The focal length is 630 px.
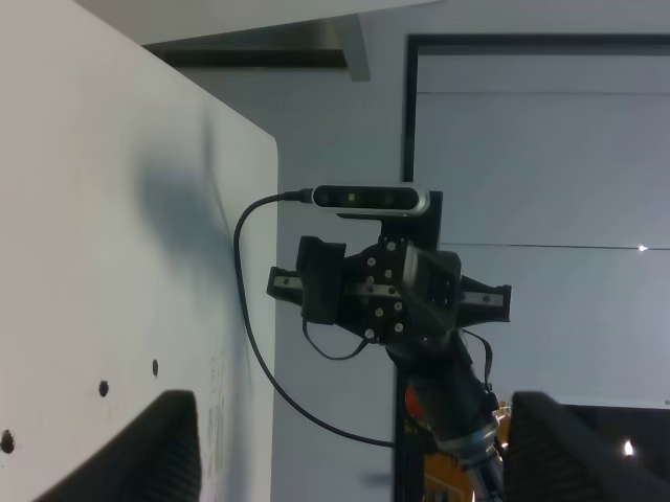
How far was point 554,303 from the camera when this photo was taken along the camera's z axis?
56.55 inches

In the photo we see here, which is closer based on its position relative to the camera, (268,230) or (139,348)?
(139,348)

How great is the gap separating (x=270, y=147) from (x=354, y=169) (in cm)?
53.6

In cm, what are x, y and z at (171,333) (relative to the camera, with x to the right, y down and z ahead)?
(-14.7, 6.8, 55.2)

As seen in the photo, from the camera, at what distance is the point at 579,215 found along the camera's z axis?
1439 millimetres

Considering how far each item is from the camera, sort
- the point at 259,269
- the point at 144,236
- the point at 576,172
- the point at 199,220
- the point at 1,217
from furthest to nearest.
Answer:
1. the point at 576,172
2. the point at 259,269
3. the point at 199,220
4. the point at 144,236
5. the point at 1,217

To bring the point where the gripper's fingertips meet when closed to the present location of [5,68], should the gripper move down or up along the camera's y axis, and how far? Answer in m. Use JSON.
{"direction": "up", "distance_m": 0.117}

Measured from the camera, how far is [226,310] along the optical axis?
739 mm

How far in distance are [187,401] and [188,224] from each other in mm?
490

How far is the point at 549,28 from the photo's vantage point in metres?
1.430

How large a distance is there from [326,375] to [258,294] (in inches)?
26.57

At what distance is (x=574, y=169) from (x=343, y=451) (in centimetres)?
84.1

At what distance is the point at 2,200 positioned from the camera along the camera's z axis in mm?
302

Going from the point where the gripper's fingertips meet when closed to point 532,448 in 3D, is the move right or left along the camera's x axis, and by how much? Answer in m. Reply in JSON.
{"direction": "right", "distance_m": 0.025}

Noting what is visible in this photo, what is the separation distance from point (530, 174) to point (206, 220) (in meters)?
1.000

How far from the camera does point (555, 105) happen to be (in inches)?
56.93

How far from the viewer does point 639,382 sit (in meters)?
1.408

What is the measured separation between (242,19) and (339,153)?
0.931 metres

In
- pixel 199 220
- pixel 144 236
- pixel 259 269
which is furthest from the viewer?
pixel 259 269

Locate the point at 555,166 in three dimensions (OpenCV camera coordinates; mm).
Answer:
(485, -200, 1446)

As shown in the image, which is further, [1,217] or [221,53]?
[221,53]

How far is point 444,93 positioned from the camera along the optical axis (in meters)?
1.472

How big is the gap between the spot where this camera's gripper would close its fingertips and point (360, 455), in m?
1.456

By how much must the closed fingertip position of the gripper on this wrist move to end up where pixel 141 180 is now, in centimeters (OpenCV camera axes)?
(-15.1, -8.5, 34.8)

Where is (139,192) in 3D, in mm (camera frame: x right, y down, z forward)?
(-148, -46, 468)

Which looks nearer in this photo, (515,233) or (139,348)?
(139,348)

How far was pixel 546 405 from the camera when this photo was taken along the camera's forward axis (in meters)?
0.109
